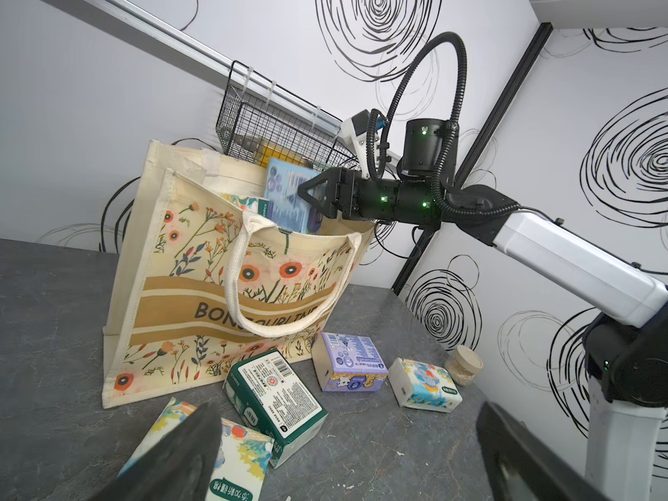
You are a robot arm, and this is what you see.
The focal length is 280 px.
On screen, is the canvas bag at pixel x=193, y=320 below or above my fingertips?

Above.

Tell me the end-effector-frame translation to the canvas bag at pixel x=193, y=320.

21.9 cm left / 16.7 cm down / 24.8 cm forward.

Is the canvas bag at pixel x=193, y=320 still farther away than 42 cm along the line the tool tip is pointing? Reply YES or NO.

NO

